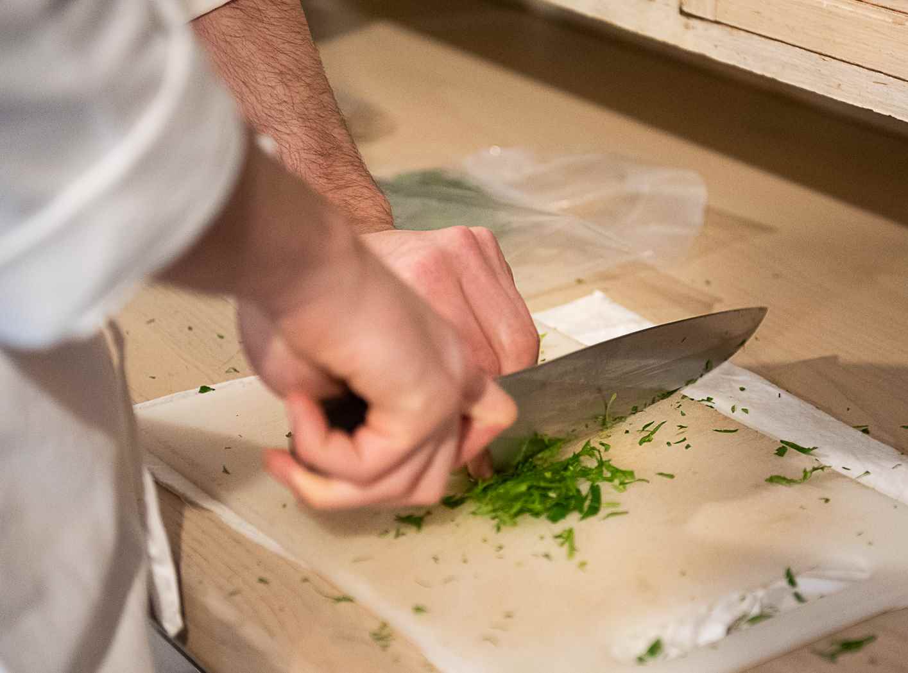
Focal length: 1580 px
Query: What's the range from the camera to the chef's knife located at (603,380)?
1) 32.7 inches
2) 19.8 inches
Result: 1
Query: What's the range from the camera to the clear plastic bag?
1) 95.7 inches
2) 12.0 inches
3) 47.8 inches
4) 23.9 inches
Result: 3
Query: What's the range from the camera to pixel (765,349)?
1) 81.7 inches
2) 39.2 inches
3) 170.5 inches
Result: 2
